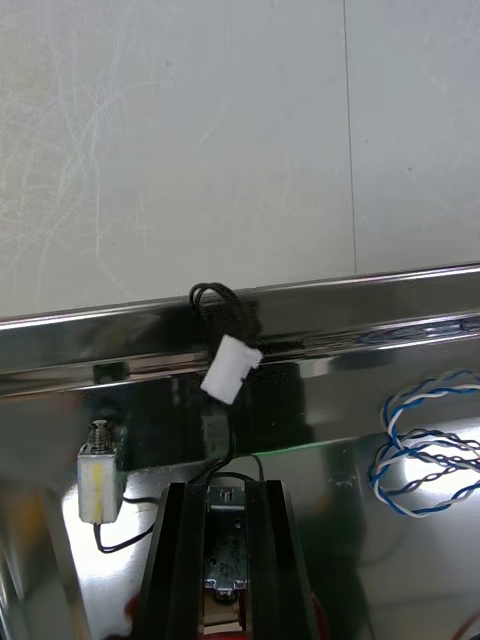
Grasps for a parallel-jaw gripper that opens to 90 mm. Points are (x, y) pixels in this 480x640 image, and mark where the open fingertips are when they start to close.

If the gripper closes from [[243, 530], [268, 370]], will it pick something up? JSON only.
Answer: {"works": false, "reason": "misses"}

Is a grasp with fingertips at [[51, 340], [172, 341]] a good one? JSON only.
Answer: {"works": false, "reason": "misses"}

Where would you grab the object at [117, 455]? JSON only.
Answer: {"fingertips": [[46, 464], [160, 461]]}

